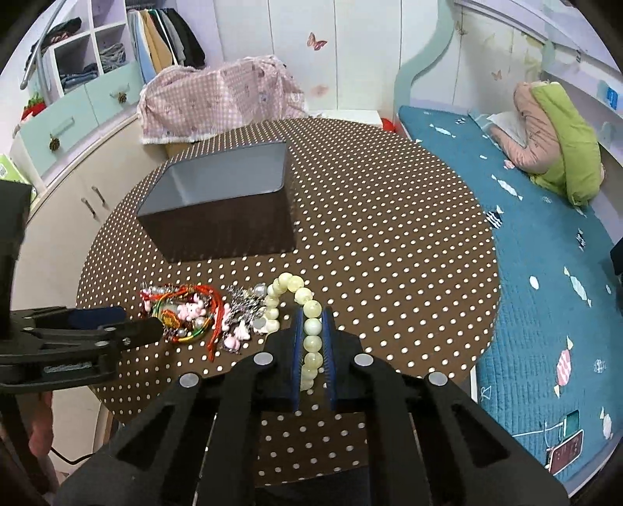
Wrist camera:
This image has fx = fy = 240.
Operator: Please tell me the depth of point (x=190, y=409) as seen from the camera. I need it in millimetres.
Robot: ~47 mm.
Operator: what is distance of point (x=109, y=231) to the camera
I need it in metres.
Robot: ~0.279 m.
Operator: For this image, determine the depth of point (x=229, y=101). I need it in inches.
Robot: ~29.8 in.
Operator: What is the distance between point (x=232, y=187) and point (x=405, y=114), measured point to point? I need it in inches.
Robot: ~55.4 in.
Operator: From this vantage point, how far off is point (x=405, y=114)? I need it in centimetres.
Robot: ~117.3 cm.
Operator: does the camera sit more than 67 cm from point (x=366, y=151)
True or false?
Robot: False.
